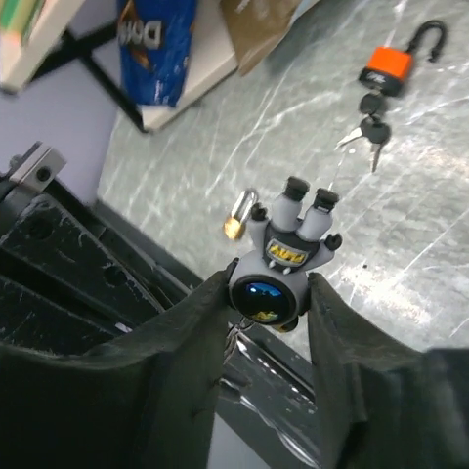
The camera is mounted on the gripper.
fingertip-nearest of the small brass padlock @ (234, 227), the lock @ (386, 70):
lock
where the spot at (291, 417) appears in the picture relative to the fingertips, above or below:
below
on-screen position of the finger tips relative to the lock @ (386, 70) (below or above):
below
